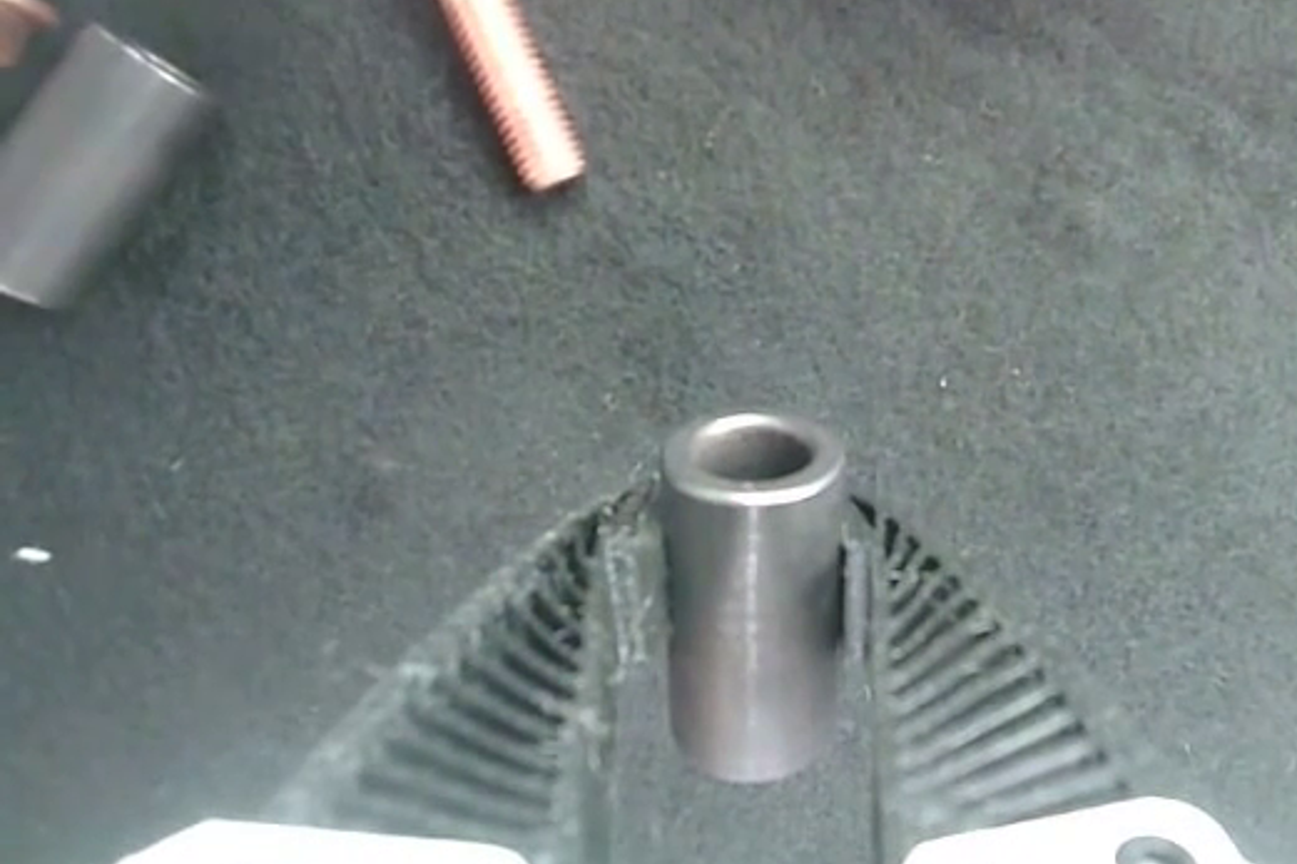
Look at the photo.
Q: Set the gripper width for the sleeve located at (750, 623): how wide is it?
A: Close to 18mm.
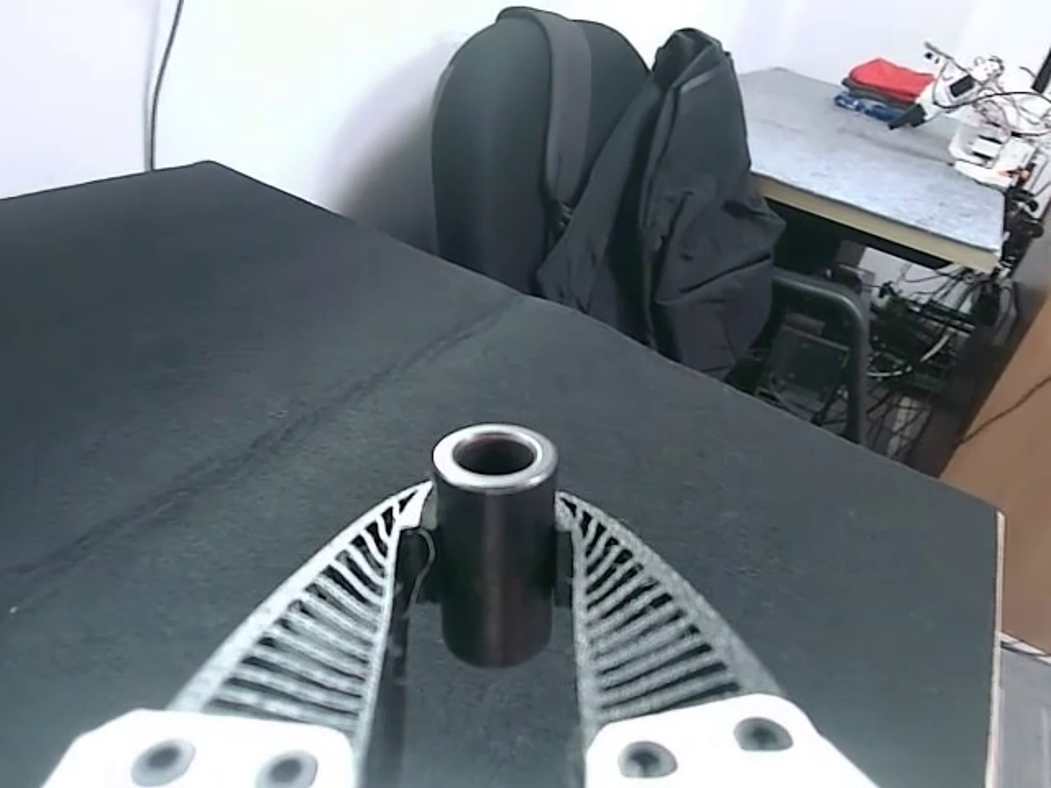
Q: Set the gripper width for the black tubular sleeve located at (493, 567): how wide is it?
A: Close to 20mm.
